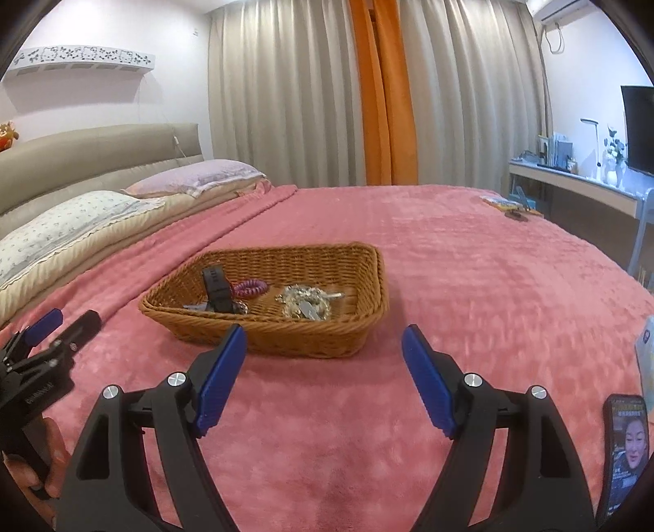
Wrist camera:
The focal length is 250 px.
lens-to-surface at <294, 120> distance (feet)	5.9
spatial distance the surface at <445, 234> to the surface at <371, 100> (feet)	5.4
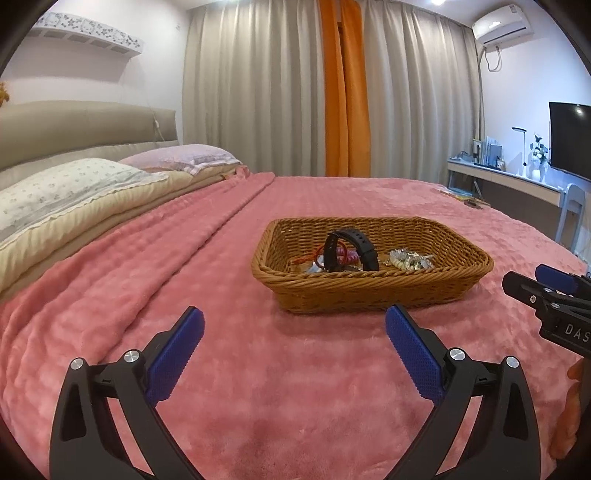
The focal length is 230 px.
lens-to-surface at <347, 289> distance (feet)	0.6
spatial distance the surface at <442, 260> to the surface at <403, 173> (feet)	6.3
